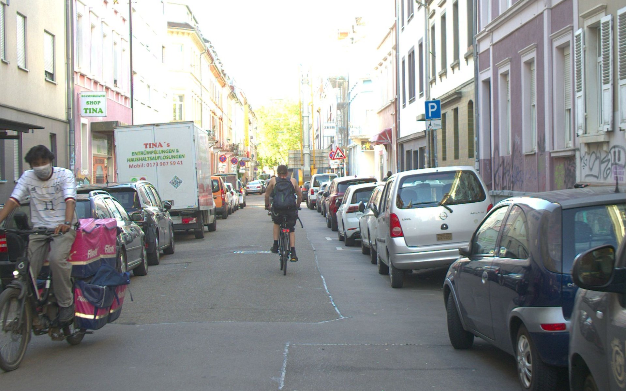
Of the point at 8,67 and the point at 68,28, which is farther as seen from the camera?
the point at 68,28

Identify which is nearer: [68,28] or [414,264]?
[414,264]

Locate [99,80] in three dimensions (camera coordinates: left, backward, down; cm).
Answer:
(721, -3818, -375)

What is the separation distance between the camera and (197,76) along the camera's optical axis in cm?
7930

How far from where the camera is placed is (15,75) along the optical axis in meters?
26.9

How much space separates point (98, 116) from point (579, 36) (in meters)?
19.2

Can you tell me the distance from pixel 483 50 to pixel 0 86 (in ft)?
42.7

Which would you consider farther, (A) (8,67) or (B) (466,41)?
(B) (466,41)

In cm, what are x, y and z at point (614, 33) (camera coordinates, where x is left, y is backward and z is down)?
(-487, -1792, -253)

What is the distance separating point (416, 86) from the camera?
47.9 m

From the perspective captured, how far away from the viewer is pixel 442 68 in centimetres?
4018

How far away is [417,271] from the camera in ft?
51.8

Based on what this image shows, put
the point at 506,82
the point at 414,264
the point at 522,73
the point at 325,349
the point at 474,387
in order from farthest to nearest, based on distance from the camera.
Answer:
the point at 506,82
the point at 522,73
the point at 414,264
the point at 325,349
the point at 474,387

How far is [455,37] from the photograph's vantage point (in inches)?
1426

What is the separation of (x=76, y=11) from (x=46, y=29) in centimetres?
416

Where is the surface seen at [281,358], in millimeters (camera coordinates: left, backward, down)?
(253, -9648, 1434)

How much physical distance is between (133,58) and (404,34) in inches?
543

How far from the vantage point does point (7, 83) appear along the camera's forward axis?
26130 millimetres

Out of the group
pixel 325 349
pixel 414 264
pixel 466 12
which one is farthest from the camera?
pixel 466 12

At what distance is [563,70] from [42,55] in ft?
47.6

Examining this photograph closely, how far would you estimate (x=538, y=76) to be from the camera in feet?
79.5

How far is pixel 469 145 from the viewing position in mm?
33840

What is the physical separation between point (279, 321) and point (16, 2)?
1726 cm
